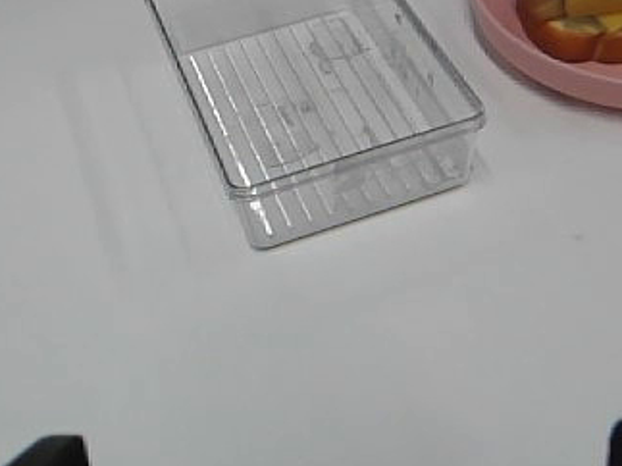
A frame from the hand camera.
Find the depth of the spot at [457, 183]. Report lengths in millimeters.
496 mm.
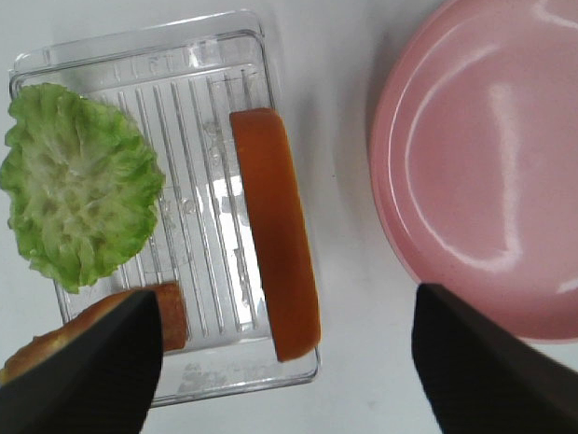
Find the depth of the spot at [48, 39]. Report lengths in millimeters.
277 mm.
